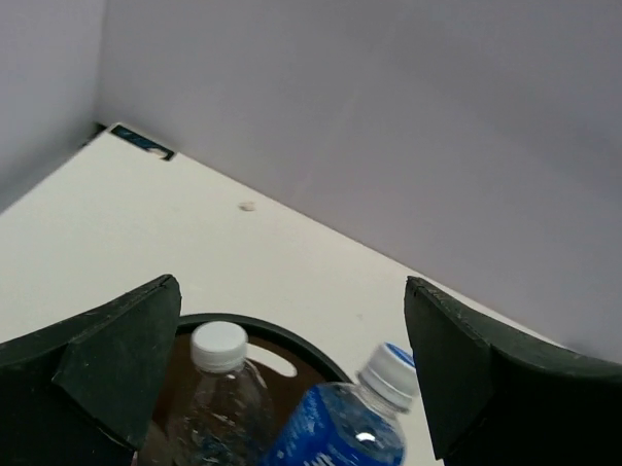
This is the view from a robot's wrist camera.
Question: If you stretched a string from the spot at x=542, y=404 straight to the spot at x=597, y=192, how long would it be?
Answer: 703 millimeters

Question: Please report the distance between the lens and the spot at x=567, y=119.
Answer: 569 millimeters

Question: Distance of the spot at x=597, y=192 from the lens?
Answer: 627 millimeters

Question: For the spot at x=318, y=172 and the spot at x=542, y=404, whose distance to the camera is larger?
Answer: the spot at x=318, y=172

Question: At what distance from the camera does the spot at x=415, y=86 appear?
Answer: 579 millimeters

